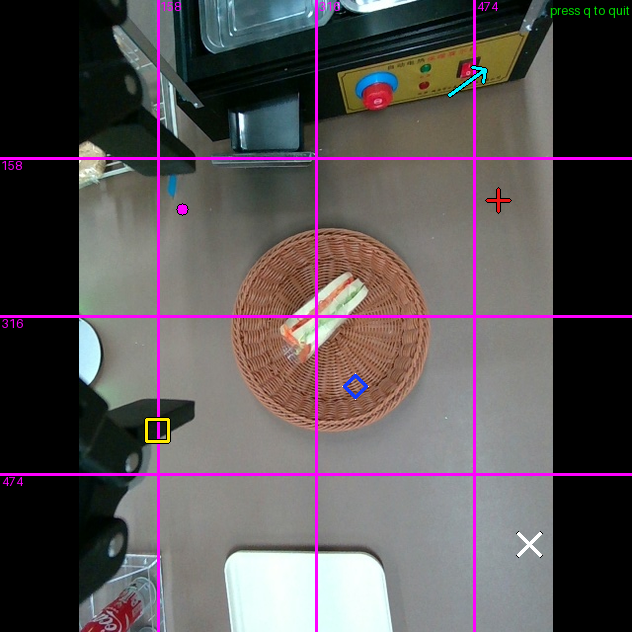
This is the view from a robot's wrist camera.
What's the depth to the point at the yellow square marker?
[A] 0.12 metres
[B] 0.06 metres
[A] 0.12 metres
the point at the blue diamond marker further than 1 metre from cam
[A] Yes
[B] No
[B] No
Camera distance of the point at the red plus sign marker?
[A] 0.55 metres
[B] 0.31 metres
[A] 0.55 metres
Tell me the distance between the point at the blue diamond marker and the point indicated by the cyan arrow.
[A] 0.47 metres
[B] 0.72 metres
[A] 0.47 metres
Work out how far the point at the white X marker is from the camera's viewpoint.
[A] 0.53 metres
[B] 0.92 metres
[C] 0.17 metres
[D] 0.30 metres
[A] 0.53 metres
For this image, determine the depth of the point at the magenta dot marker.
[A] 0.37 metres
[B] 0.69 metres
[B] 0.69 metres
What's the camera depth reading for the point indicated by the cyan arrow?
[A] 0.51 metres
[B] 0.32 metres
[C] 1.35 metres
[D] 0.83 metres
[A] 0.51 metres
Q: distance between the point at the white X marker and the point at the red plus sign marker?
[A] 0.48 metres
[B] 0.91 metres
[A] 0.48 metres
